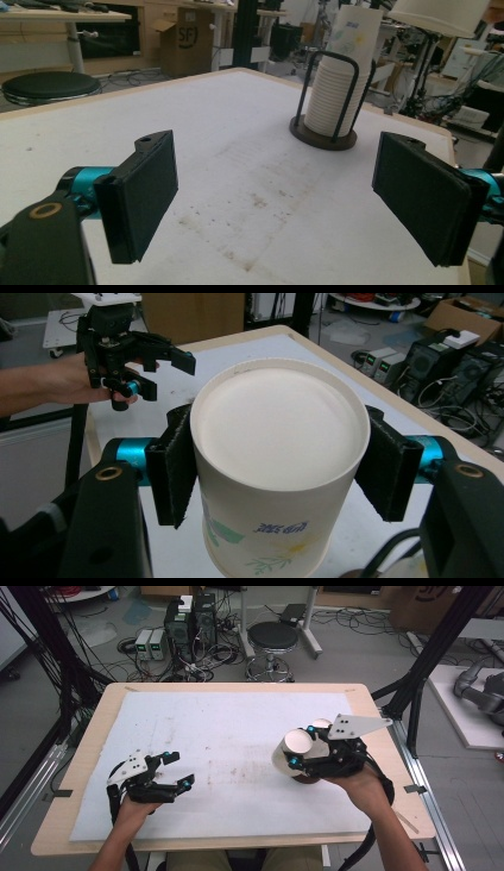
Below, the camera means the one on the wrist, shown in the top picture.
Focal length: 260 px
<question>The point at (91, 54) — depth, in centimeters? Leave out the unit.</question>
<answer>229.2</answer>
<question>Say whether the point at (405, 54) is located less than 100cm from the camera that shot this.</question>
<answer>no</answer>
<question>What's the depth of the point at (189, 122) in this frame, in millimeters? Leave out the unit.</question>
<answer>395</answer>
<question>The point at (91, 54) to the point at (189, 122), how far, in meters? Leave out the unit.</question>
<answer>2.445</answer>
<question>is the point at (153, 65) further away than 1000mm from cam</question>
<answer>yes</answer>
